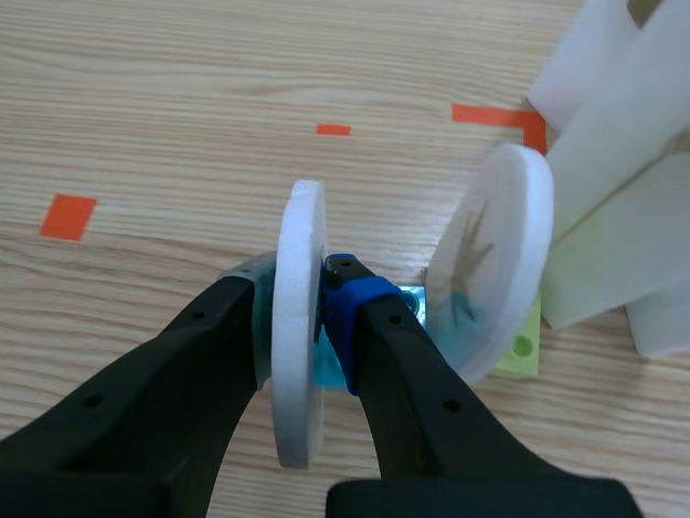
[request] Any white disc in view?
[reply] Yes.
